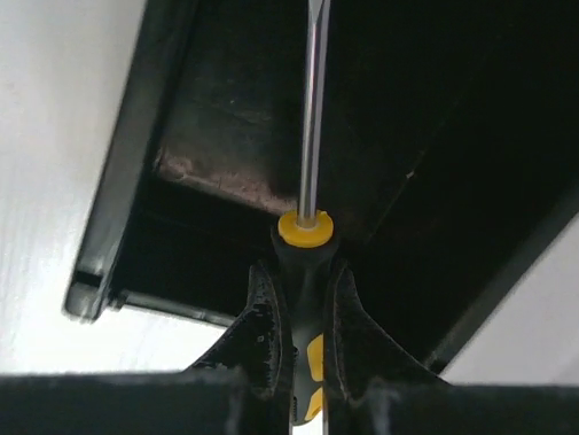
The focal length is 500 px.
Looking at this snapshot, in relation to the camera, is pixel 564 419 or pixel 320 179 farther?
pixel 320 179

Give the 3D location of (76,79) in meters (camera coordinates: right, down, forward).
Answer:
(-0.079, -0.051, 0.188)

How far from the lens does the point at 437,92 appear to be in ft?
0.63

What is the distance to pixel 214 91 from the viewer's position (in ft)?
0.61

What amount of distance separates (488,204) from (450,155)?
0.04 meters

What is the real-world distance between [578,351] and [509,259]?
0.21 m

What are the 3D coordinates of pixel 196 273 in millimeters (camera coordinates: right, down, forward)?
(-38, 23, 205)

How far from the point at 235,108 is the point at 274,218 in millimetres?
54

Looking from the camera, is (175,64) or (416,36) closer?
(175,64)

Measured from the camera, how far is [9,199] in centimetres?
21.4

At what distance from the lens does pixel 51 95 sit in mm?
190

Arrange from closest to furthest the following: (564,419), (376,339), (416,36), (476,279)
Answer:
(564,419)
(376,339)
(476,279)
(416,36)

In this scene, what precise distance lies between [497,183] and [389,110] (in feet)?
0.18

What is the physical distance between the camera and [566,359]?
30.6 centimetres

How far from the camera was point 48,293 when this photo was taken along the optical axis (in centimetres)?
24.4

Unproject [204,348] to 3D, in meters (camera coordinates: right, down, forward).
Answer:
(-0.045, 0.070, 0.269)

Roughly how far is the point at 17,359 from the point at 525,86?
27.2cm

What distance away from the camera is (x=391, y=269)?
7.98 inches

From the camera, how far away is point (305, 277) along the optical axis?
0.403 ft

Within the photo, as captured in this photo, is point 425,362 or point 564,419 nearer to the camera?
point 564,419

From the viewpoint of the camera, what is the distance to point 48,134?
0.20 m

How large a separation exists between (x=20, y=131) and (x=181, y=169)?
0.207ft

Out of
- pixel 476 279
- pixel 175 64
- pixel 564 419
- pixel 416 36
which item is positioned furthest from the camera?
pixel 416 36
